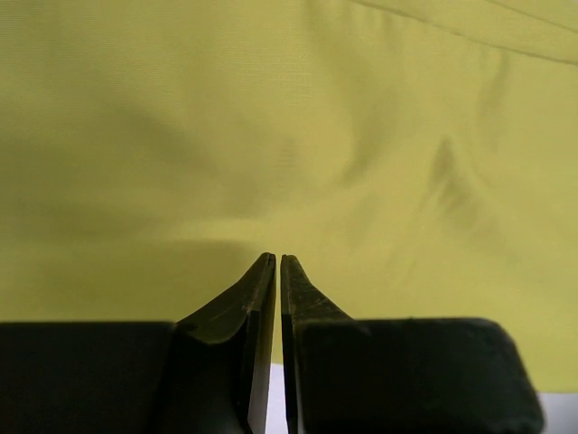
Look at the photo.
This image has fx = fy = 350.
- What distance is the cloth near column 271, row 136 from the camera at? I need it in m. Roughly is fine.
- 0.16m
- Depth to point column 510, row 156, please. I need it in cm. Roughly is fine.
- 20cm
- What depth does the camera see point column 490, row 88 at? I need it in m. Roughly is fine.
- 0.18m
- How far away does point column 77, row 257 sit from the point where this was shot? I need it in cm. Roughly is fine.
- 15cm
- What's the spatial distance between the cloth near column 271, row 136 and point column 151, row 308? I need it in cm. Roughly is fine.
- 10cm
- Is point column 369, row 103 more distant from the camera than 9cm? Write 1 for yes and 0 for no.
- 1
